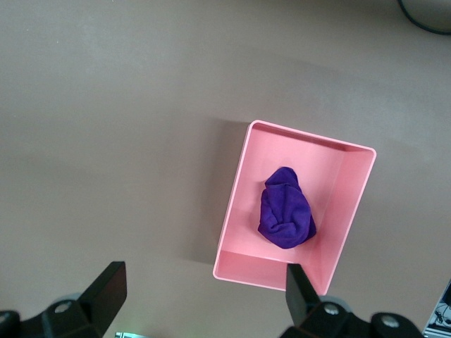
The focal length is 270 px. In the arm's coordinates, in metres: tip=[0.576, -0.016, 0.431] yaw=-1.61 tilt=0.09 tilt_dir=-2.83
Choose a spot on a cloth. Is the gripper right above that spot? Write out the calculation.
Cloth: pixel (285, 218)
Going straight down, the gripper lands at: (214, 158)
Gap right in the picture ≈ 0.147 m
Gap up in the picture ≈ -0.123 m
Picture right, in the arm's axes = (cos(yaw), sin(yaw)) = (cos(-1.61), sin(-1.61)) = (-0.039, -0.999)
Picture up, in the arm's axes = (-sin(yaw), cos(yaw)) = (0.999, -0.039)
Move = gap right × picture right + gap up × picture up = 0.147 × (-0.039, -0.999) + (-0.123) × (0.999, -0.039) = (-0.129, -0.142) m
Goal = tip + move = (0.576, -0.016) + (-0.129, -0.142) = (0.447, -0.158) m
Length of the move = √((-0.129)² + (-0.142)²) = 0.192 m
Lined up (within 0.02 m)? 0.192 ≥ 0.02, so no
